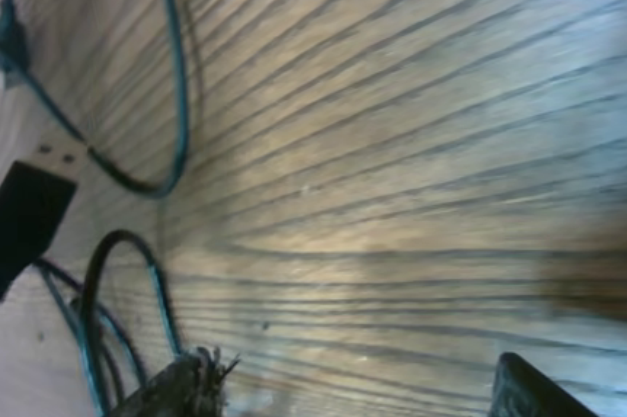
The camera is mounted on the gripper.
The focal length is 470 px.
If I want the fingers aimed exactly at the USB plug at (25, 212), how do I shift them without going forward, in cm? Round it. Positive means right and down.

(-9, -2)

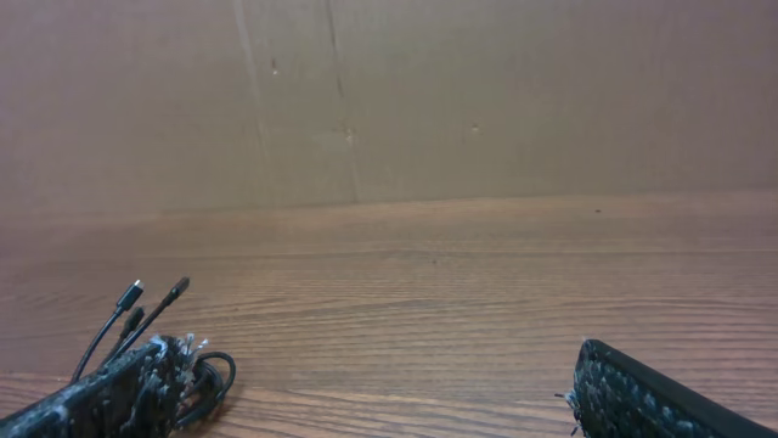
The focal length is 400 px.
If I want the fingers aimed exactly at the coil at (201, 371), how do I shift them without going forward, in cm? Round it. Positive means right and down.

(-16, 18)

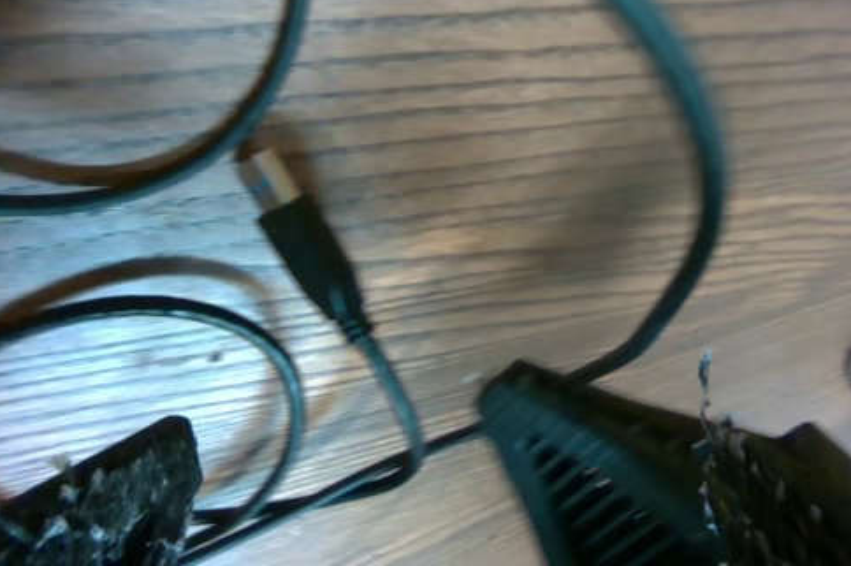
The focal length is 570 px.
If I want the fingers aimed exactly at the USB plug at (292, 224), how do I shift them without going forward, in cm? Round it. Count right and down as positive.

(-4, -2)

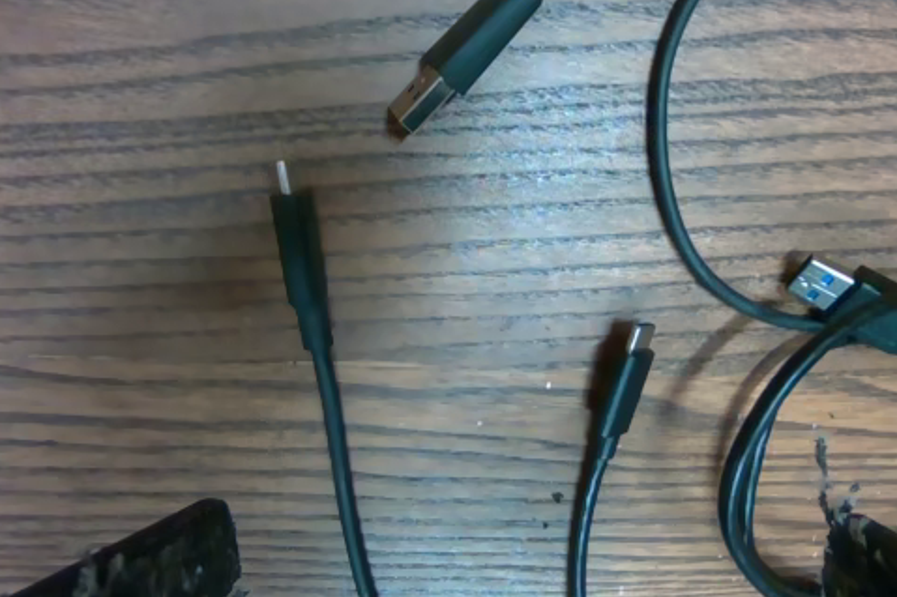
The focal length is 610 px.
If I want the fingers aimed exactly at the blue-tongued USB plug at (828, 283), how do I shift them without going forward, in cm? Round it. Count right and down as positive.

(7, -1)

